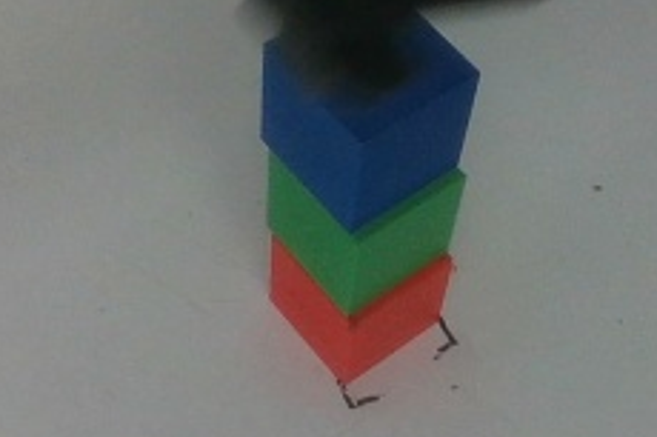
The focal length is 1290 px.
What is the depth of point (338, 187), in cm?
40.8
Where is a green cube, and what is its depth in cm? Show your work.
Position in the image: (358, 261)
Edges: (272, 231), (446, 244)
Size in the image = sqrt((446 - 272)^2 + (244 - 231)^2) = 174 px
Real size ≈ 6.3 cm
Distance from the camera = focal length * real size / size in the image = 1290 * 6.3 / 174 = 46.7 cm
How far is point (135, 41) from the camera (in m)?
0.59
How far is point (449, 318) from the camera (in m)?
0.53
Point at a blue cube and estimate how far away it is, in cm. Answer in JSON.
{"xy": [367, 147], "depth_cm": 38.1}
